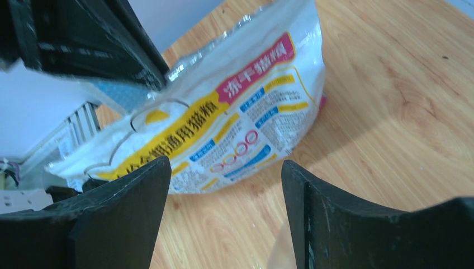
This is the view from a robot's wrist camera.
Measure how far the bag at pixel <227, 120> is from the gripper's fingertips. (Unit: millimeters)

My estimate: 113 mm.

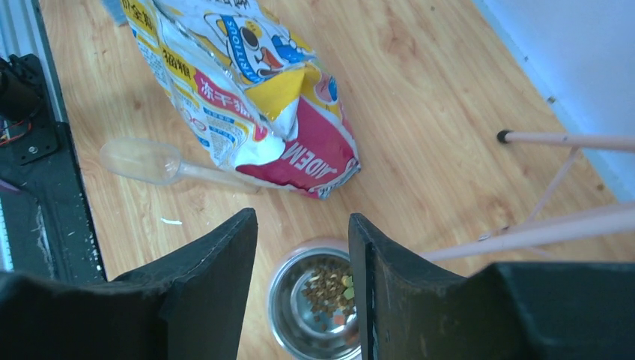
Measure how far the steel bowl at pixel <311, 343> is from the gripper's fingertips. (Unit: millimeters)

My estimate: 306 mm.

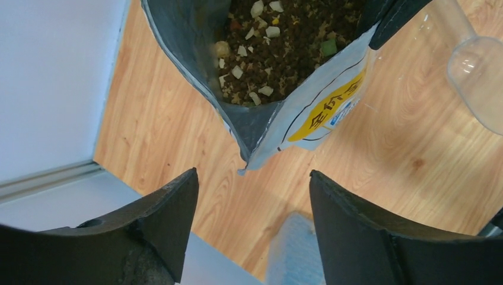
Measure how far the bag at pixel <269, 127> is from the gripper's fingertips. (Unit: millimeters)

My estimate: 30 mm.

